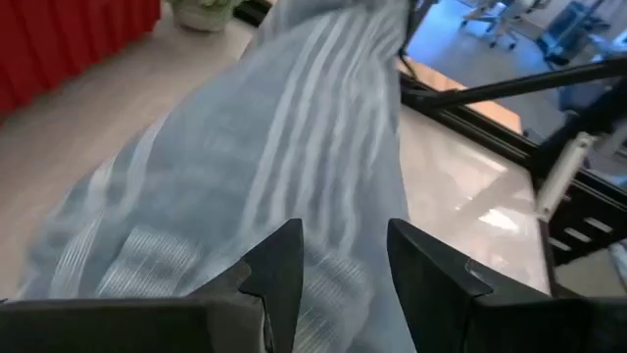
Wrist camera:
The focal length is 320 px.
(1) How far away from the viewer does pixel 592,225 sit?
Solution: approximately 602 mm
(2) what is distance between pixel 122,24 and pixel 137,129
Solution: approximately 144 mm
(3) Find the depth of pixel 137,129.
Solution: approximately 356 mm
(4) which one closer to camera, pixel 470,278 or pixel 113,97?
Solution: pixel 470,278
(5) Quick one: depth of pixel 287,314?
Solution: approximately 77 mm
